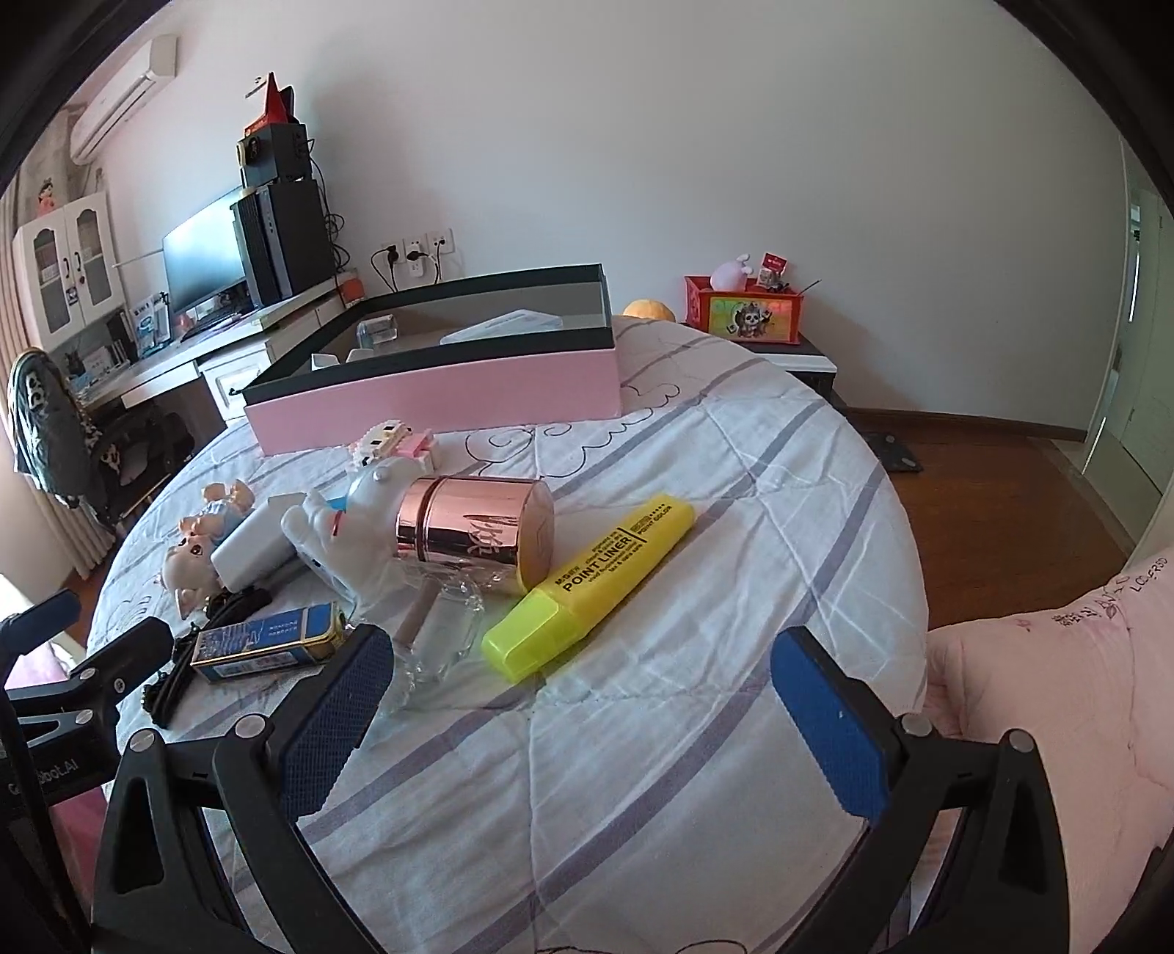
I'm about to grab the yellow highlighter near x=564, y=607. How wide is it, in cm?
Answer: 2.4 centimetres
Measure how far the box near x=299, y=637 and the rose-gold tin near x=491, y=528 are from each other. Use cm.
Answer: 9.1 centimetres
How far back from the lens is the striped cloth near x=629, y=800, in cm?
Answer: 10.8 centimetres
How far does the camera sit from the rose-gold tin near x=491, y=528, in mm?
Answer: 159 millimetres
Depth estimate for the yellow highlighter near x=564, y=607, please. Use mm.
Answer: 152 millimetres
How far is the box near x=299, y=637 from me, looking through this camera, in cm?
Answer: 14.9 centimetres
